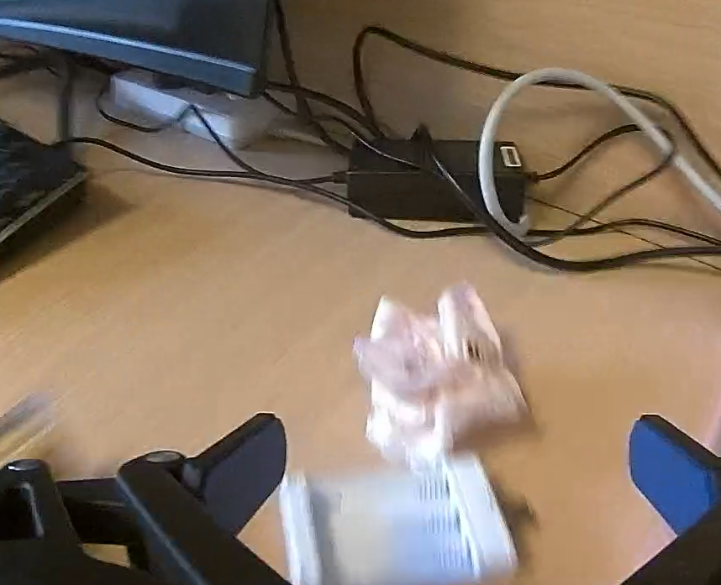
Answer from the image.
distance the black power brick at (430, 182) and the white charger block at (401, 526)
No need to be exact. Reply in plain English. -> The distance is about 0.23 m.
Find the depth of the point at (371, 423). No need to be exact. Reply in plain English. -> 0.26 m, roughly.
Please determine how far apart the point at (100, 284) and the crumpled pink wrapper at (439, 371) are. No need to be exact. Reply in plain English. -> It's about 0.20 m.
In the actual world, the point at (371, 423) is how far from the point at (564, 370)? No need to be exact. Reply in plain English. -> Around 0.10 m, point to point.
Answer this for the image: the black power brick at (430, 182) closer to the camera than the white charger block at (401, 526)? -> no
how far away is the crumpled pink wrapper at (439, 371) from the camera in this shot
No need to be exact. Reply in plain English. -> I'd estimate 0.24 m.
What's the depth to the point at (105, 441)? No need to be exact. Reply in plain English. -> The depth is 0.25 m.
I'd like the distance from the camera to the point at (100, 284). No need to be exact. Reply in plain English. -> Close to 0.34 m.
